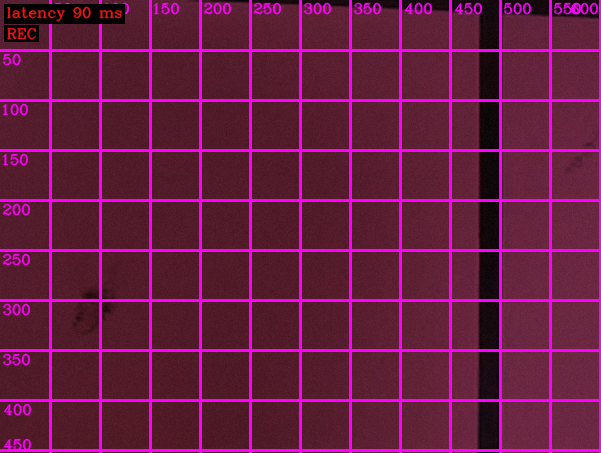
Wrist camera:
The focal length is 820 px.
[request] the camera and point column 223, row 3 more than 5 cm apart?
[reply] yep
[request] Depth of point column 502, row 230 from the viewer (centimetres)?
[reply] 13.3 cm
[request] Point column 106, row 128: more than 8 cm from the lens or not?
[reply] yep
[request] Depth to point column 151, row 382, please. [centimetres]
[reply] 12.4 cm
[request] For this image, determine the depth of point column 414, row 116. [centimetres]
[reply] 13.2 cm
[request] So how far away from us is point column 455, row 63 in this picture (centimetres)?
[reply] 13.3 cm
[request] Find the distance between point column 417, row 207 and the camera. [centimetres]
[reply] 13.1 cm
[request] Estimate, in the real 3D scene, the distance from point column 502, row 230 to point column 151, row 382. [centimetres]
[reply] 6.1 cm
